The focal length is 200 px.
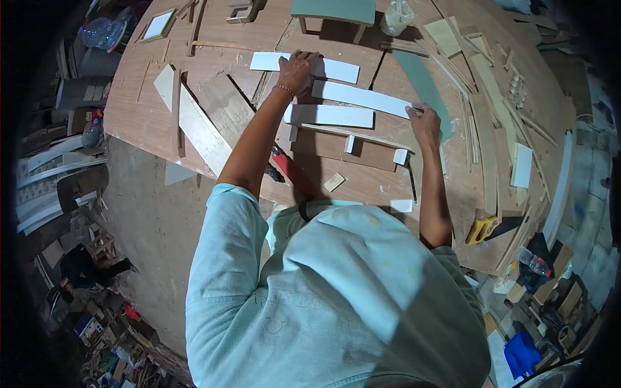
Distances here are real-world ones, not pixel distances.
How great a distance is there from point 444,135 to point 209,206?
0.56m

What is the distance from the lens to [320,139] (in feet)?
1.43

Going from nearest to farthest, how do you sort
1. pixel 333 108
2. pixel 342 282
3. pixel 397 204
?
1. pixel 342 282
2. pixel 333 108
3. pixel 397 204

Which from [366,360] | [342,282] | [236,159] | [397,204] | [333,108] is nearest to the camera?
[366,360]

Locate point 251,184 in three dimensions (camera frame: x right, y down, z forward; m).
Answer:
(-0.104, -0.024, 0.285)

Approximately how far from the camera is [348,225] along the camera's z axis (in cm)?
31.6

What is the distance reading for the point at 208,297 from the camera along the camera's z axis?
151mm

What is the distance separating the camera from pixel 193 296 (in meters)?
0.15

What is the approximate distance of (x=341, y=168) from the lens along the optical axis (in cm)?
47.6

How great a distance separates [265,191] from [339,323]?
1.282 feet

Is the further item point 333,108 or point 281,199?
point 281,199

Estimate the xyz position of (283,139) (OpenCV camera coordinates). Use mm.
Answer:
(-91, -147, 458)

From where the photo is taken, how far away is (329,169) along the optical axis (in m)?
0.47

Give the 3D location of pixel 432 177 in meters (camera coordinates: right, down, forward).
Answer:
(0.213, -0.046, 0.338)

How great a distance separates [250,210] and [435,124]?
377mm

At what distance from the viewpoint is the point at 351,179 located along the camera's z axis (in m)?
0.48

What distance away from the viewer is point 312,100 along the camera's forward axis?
0.42 metres

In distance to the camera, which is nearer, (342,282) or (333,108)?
(342,282)

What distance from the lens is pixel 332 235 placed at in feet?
0.90

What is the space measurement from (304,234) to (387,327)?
0.551 feet

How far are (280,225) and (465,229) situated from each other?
1.891ft

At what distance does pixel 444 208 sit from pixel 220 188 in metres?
0.39

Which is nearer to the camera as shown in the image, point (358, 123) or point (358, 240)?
point (358, 240)
